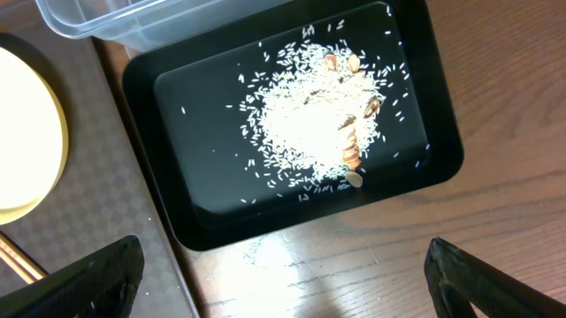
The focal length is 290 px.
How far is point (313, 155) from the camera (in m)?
0.292
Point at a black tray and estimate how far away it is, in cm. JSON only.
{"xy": [183, 74], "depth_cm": 28.9}
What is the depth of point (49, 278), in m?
0.065
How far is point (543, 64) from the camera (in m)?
0.277
